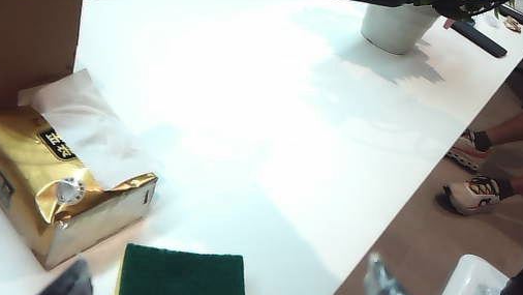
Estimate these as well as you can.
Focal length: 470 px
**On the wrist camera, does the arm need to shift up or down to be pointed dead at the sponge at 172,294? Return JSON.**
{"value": "down"}

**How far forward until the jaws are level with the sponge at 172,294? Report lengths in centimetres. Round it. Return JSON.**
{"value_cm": 18}

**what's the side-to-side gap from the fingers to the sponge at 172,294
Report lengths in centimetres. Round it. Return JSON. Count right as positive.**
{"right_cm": -7}

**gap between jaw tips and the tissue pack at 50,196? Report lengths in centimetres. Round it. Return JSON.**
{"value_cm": 32}

